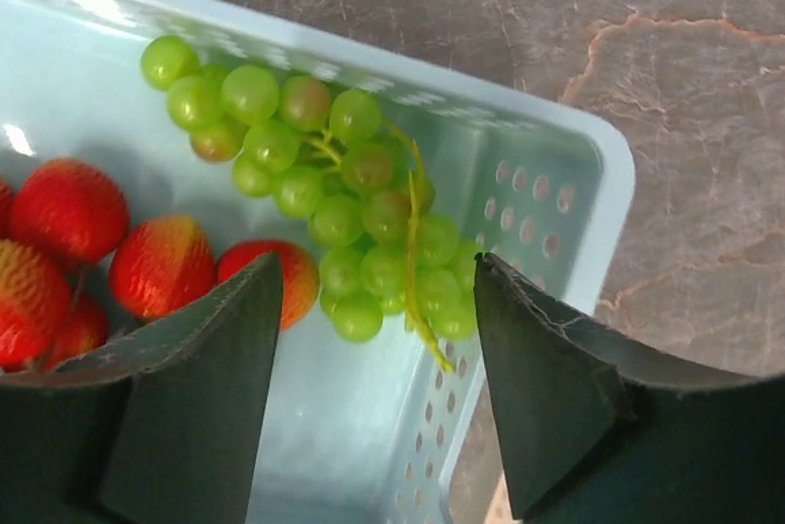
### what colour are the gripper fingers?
dark grey / black

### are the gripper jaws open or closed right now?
open

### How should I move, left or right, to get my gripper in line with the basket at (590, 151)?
right

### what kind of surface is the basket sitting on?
brown-grey stone-look surface with veins

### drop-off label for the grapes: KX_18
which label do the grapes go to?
The grapes go to KX_18.

